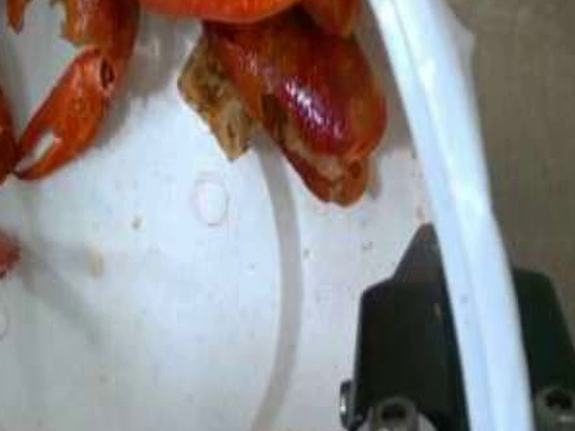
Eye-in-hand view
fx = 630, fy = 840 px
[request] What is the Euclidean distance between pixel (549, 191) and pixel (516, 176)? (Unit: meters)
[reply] Roughly 0.041 m
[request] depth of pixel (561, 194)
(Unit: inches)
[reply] Roughly 27.1 in
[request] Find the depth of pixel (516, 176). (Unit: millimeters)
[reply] Roughly 706 mm
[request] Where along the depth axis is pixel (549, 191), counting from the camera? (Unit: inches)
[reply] Roughly 27.3 in
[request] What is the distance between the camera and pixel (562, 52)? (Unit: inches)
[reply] Roughly 25.8 in
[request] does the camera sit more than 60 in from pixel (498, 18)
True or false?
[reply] False
